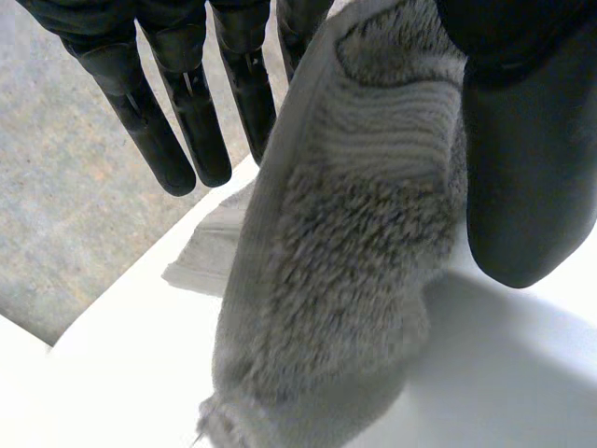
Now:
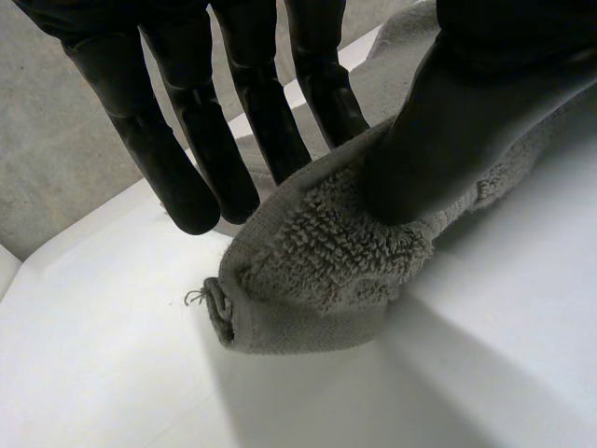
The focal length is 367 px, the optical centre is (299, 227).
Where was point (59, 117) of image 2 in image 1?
[68, 199]
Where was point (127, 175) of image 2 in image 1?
[140, 242]
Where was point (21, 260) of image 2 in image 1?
[51, 345]
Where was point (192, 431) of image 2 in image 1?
out of view
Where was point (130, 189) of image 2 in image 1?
[145, 256]
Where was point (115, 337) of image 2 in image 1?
[124, 434]
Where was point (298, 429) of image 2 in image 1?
out of view
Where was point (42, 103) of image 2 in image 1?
[51, 189]
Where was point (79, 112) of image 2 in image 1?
[86, 191]
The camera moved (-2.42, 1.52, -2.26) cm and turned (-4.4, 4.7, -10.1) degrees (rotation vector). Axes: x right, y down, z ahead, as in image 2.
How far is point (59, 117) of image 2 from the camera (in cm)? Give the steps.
In image 1: (68, 199)
Lens distortion: small
Corrected for the turn = (68, 199) rotated by (4.4, -4.7, 10.1) degrees = (32, 122)
Shift in x = 32 - 59 = -27 px
Pixels from centre = 32 - 299 = -267 px
Depth = (focal length * move right - pixels from centre * move ahead) / shift = (367 * (-2.42) - (-267) * (-2.26)) / (-27) = (-888.14 - 603.42) / (-27) = -1491.56 / (-27) = 55.2 cm
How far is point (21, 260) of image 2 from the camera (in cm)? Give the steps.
In image 1: (51, 345)
Lens distortion: small
Corrected for the turn = (51, 345) rotated by (4.4, -4.7, 10.1) degrees = (-6, 272)
Shift in x = -6 - 21 = -27 px
Pixels from centre = -6 - 299 = -305 px
Depth = (focal length * move right - pixels from centre * move ahead) / shift = (367 * (-2.42) - (-305) * (-2.26)) / (-27) = (-888.14 - 689.3) / (-27) = -1577.44 / (-27) = 58.4 cm
